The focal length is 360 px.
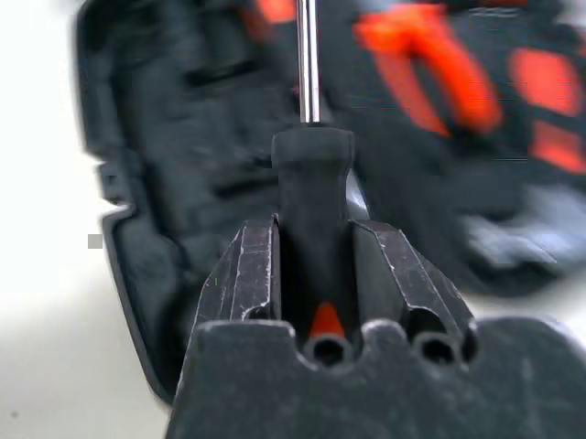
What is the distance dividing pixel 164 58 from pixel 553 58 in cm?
22.6

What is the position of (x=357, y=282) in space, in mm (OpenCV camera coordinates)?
(16, 15, 87)

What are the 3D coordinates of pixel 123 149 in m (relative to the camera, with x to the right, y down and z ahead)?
(-0.087, -0.036, 0.188)

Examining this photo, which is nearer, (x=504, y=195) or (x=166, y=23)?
(x=504, y=195)

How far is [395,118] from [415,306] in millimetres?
151

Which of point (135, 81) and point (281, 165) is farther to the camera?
point (135, 81)

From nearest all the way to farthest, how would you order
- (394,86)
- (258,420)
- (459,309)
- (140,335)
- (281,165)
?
(258,420) → (459,309) → (281,165) → (140,335) → (394,86)

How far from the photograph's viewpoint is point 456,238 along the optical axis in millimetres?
169

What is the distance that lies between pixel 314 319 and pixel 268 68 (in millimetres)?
162

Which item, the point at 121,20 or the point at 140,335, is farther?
the point at 121,20

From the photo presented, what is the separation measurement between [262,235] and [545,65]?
0.219 m

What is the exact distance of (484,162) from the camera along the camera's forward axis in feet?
0.603

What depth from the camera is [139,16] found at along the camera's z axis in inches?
8.36

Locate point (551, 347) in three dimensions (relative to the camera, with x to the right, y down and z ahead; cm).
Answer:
(3.1, 1.5, 4.2)

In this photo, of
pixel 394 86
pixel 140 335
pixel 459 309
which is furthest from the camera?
pixel 394 86

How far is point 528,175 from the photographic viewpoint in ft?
0.597

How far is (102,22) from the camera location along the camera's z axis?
210 mm

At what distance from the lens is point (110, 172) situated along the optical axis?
0.178 meters

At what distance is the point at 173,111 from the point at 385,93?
0.377 ft

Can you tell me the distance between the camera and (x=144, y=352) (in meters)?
0.151

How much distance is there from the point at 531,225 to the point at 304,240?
141 millimetres

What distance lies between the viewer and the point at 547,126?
7.59 inches

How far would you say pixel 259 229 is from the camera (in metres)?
0.083
